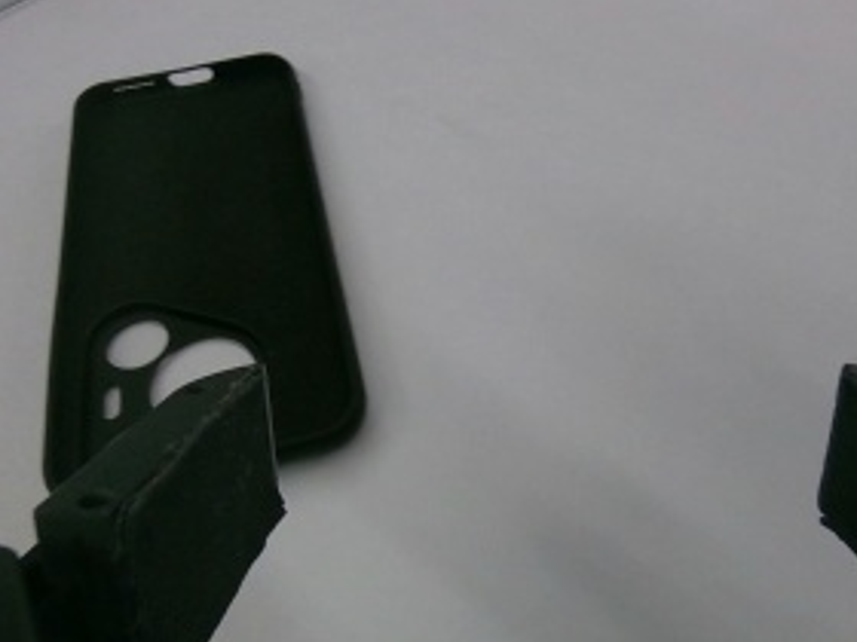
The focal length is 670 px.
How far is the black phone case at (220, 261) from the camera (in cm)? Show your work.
Actual size ≈ 8.3 cm
Edges: (60, 281), (328, 249)
Apparent size = √((328 − 60)² + (281 − 249)²) = 270 px
Depth = focal length × actual size / apparent size = 670 × 8.3 / 270 = 20.6 cm
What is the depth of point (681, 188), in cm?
22.3
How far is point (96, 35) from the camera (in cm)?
27.1
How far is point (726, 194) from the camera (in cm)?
22.1
